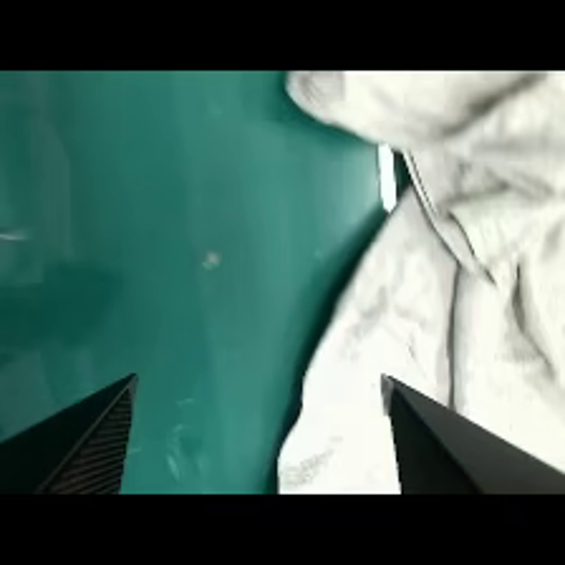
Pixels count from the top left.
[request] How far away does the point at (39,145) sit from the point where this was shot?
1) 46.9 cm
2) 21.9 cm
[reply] 2)
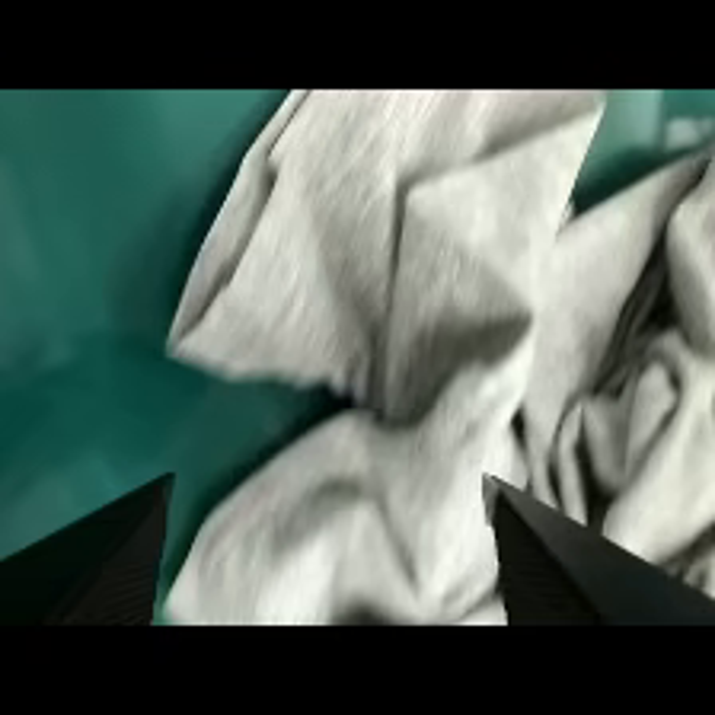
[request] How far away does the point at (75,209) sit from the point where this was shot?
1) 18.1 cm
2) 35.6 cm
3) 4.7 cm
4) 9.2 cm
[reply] 1)
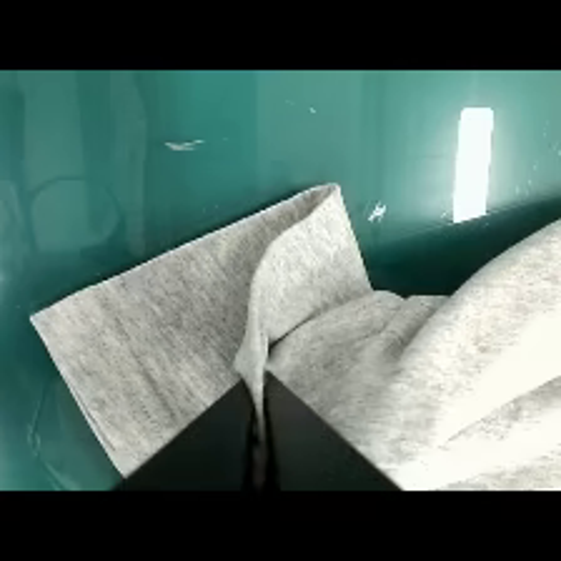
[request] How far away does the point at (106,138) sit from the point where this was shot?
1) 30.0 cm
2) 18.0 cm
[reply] 2)
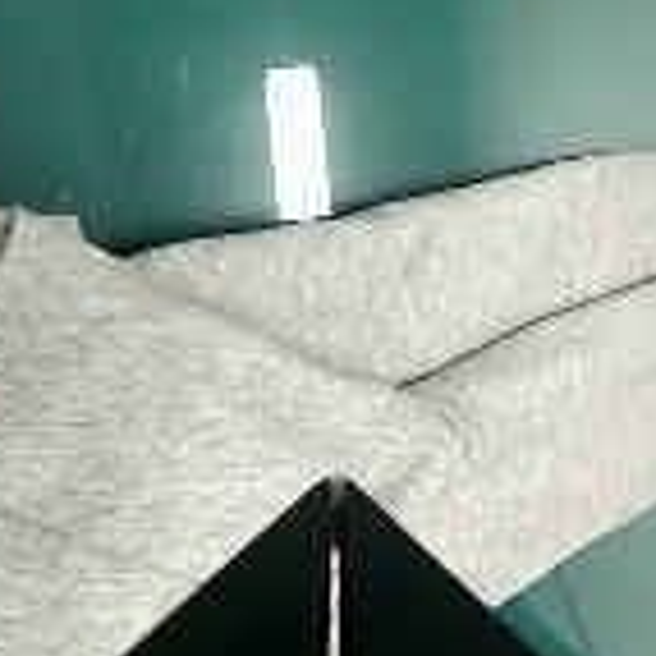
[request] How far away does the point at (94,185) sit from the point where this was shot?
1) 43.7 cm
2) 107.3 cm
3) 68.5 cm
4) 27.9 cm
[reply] 4)
